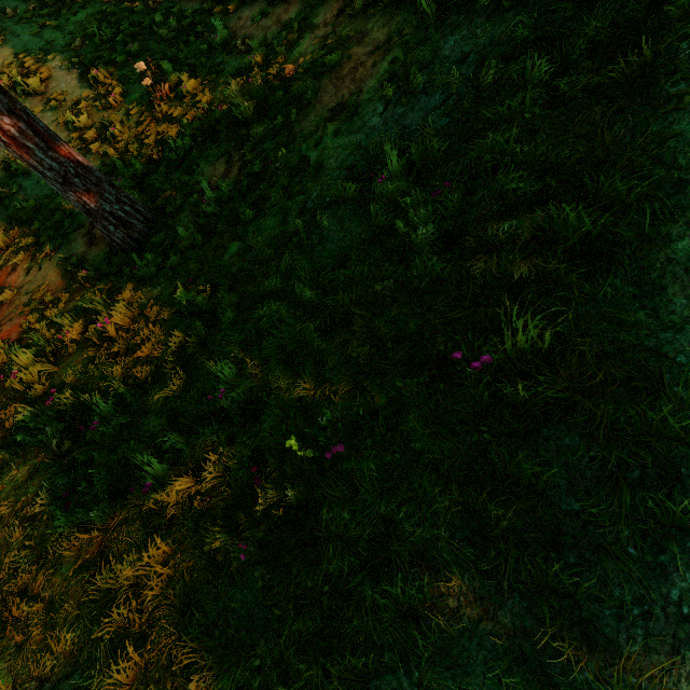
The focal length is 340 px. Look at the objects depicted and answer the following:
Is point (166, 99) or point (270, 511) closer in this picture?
point (270, 511)

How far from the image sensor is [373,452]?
2254mm

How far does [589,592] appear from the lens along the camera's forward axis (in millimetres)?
1582

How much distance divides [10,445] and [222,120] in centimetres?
592

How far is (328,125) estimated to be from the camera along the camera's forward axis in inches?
151

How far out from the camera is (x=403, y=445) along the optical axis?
2197 mm

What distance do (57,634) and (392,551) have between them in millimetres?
2658

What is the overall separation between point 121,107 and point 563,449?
11172mm

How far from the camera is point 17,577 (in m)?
2.89

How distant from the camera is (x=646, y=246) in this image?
1.80 metres

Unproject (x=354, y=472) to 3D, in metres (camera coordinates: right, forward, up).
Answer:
(0.06, 2.35, -0.87)

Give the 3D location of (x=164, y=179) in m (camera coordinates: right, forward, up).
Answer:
(-3.42, 6.54, 3.14)

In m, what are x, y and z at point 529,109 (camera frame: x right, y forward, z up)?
(1.27, 2.38, 1.62)

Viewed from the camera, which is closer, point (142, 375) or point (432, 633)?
point (432, 633)

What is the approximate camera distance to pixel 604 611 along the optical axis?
1584 mm

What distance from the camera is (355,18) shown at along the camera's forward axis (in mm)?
4543

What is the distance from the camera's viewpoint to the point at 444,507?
2.02 metres

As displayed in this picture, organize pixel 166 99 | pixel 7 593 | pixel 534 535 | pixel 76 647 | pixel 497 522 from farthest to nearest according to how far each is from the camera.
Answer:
pixel 166 99
pixel 7 593
pixel 76 647
pixel 497 522
pixel 534 535

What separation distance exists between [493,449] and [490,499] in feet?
0.90

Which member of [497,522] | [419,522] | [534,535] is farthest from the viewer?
[419,522]

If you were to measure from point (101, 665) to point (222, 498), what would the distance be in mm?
1291

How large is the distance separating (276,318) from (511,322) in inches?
80.5

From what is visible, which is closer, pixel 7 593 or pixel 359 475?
pixel 359 475
